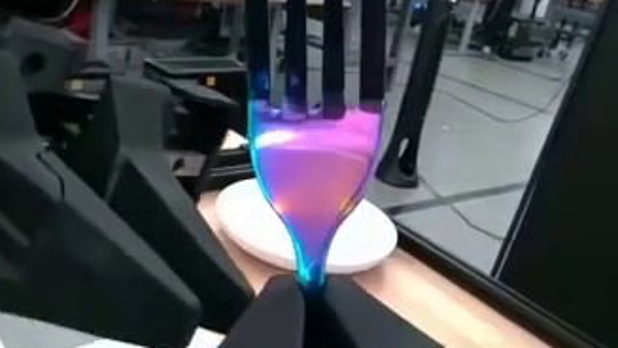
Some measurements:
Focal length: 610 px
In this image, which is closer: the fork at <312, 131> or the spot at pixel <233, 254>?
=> the fork at <312, 131>
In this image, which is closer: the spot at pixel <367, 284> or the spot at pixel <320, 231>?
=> the spot at pixel <320, 231>
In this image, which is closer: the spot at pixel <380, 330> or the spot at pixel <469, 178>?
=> the spot at pixel <380, 330>
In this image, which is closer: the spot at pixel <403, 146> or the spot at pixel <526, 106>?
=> the spot at pixel <403, 146>
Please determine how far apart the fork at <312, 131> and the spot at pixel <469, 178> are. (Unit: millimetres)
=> 3453 millimeters
